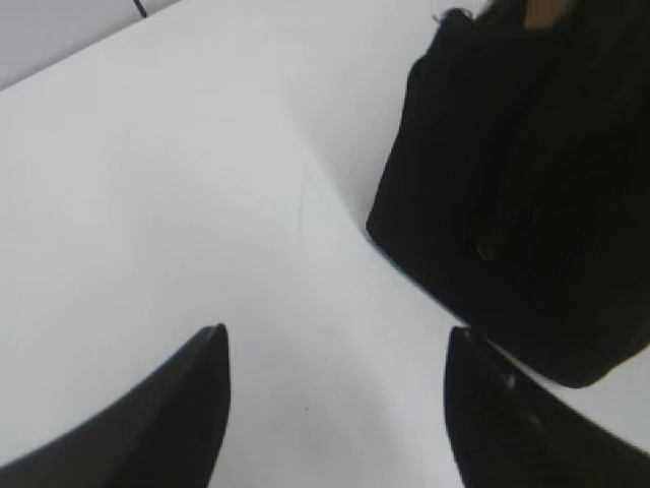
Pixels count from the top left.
### Straight-line distance, the spot at pixel [141, 288] to the spot at pixel [1, 228]? (Unit: m)
0.13 meters

### Straight-line distance, the spot at pixel [289, 184] to the spot at pixel [348, 84]? (Unit: m)
0.09 meters

### Straight-line distance, the spot at pixel [12, 158] to the spot at pixel [326, 298]? (Unit: m)
0.29 meters

### From this vantage point, how far off is the spot at pixel [1, 228]? (Unit: m)
0.39 meters

